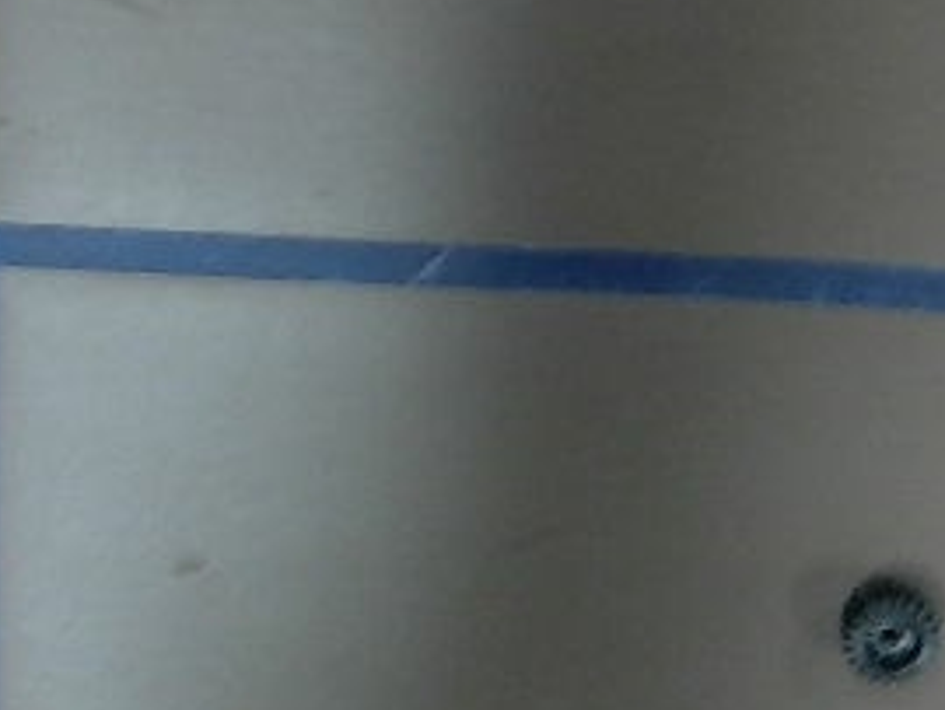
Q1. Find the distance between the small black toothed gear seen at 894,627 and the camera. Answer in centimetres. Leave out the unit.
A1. 35.9

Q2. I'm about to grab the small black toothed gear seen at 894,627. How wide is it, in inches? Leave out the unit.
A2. 0.9

